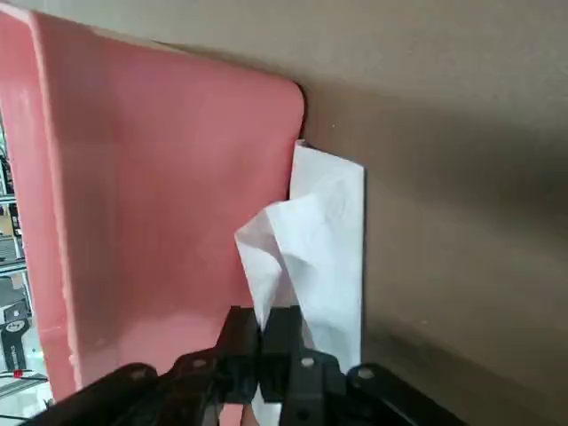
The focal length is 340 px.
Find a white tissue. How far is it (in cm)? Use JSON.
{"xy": [300, 248], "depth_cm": 16.1}
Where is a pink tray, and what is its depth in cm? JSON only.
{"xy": [146, 151], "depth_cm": 11.1}
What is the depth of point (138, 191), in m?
0.115
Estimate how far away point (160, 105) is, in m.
0.108
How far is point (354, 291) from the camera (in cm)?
15.1
